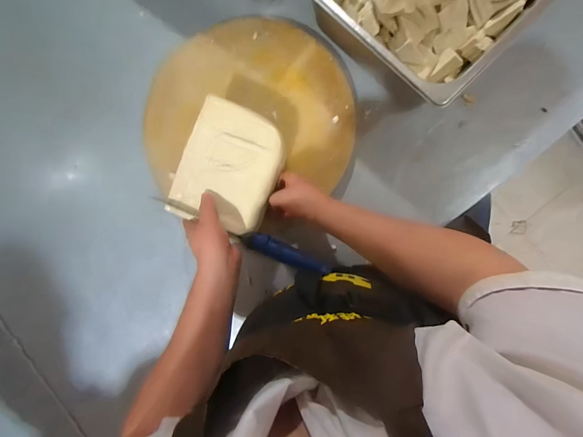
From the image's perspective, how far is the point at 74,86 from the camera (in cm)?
50.1

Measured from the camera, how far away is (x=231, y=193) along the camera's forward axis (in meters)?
0.480

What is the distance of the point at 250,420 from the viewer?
19.4cm

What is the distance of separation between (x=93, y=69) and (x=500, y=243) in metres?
1.432

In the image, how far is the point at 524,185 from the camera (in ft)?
3.961

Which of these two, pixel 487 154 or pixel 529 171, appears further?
pixel 529 171

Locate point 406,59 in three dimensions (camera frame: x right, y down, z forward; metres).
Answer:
(0.185, -0.256, 0.487)

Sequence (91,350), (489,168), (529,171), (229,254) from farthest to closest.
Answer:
(529,171) > (91,350) > (489,168) > (229,254)

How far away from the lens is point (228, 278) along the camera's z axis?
41.9 centimetres

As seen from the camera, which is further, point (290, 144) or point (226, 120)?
point (290, 144)

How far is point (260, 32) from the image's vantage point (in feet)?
1.823

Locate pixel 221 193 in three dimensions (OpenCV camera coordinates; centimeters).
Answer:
(-11.1, -3.9, 48.0)

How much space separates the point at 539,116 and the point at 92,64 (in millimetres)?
755

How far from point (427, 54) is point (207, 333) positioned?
541mm

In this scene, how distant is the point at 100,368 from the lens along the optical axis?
0.615 m

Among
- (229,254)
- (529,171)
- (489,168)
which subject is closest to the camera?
(229,254)

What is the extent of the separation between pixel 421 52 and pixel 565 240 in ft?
3.952

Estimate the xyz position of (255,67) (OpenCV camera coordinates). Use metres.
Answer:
(-0.066, -0.273, 0.550)

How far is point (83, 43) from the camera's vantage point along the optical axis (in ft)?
1.518

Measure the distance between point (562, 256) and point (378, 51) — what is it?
130.9 cm

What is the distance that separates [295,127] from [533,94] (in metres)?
0.420

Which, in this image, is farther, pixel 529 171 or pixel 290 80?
pixel 529 171

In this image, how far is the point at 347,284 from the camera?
39.1 centimetres
